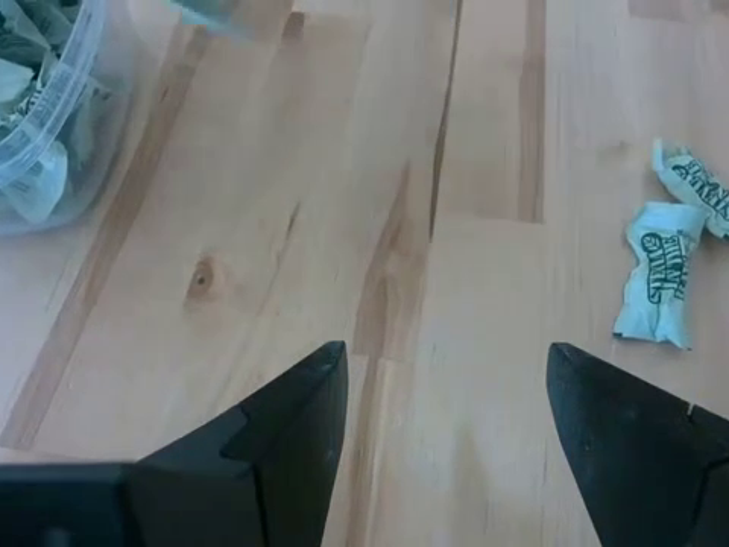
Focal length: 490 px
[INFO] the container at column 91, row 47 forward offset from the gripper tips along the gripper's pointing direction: 10 cm
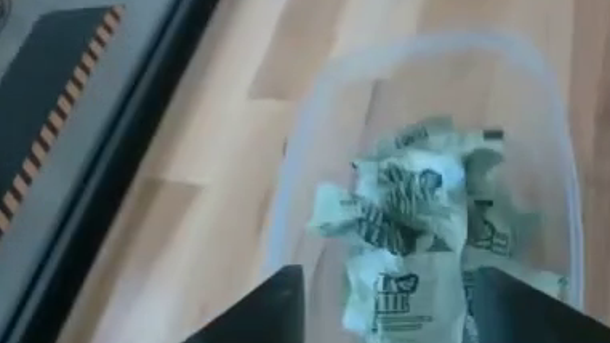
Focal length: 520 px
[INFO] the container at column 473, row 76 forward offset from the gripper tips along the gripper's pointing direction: 15 cm
